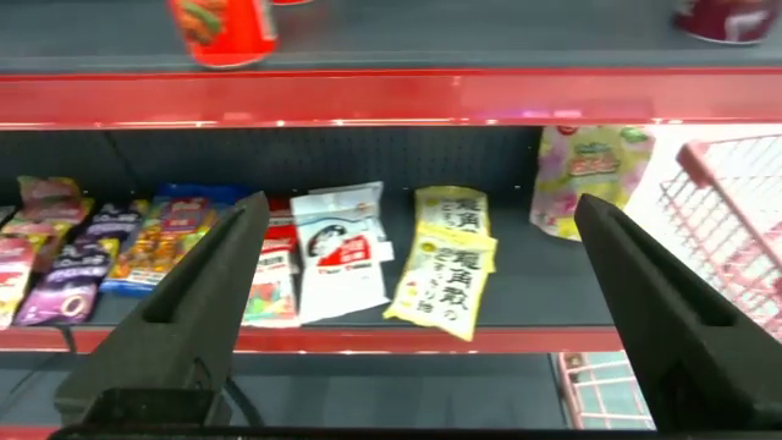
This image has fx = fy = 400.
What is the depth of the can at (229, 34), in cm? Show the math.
Real span ≈ 6.4 cm
Opposite edges: (182, 34), (276, 34)
Span in the image = 276 - 182 = 94 px
Depth = focal length · real span / span in the image = 400 · 6.4 / 94 = 27.2 cm
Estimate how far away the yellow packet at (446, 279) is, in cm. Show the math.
Real span ≈ 12.4 cm
Opposite edges: (405, 268), (482, 289)
Span in the image = √((482 - 405)² + (289 - 268)²) = 80 px
Depth = focal length · real span / span in the image = 400 · 12.4 / 80 = 62.0 cm
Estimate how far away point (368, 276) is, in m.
0.635
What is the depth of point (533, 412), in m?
0.883
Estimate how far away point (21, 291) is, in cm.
65.4
